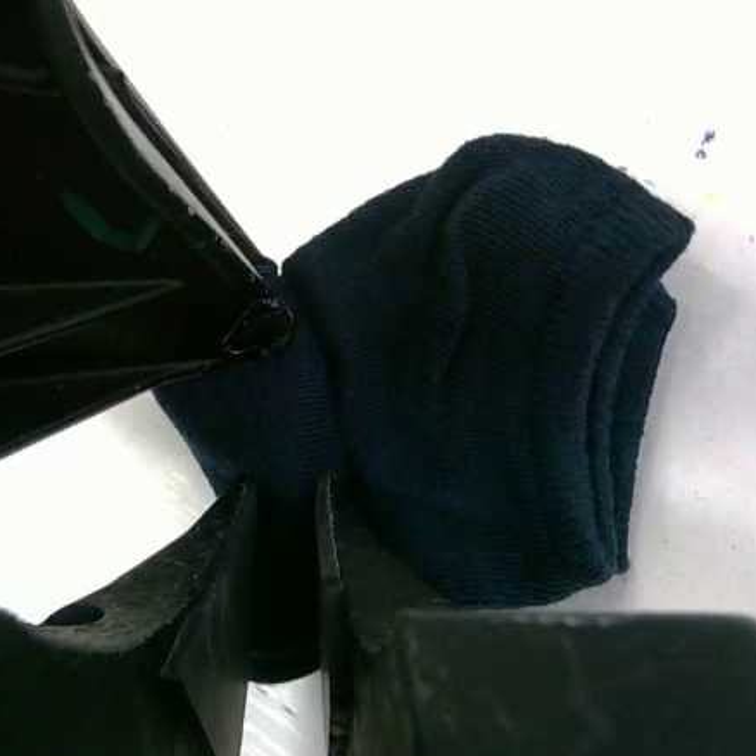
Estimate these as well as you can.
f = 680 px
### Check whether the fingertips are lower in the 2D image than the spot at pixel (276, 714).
No

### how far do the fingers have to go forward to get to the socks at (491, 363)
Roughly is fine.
Approximately 0.01 m

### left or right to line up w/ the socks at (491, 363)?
Right

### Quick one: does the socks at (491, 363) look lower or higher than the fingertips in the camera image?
Higher

